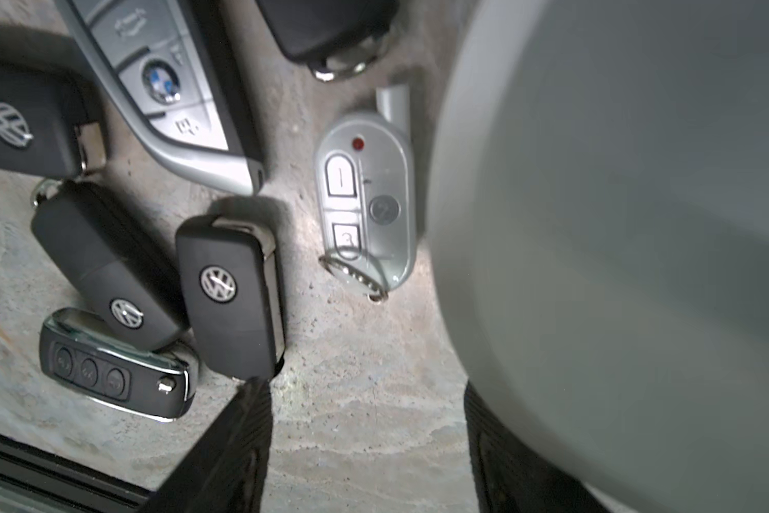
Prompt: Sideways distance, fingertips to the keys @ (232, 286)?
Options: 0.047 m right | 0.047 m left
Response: 0.047 m left

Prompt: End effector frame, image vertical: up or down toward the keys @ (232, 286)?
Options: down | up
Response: up

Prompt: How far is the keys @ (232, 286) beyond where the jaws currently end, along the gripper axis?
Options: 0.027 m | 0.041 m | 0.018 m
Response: 0.041 m

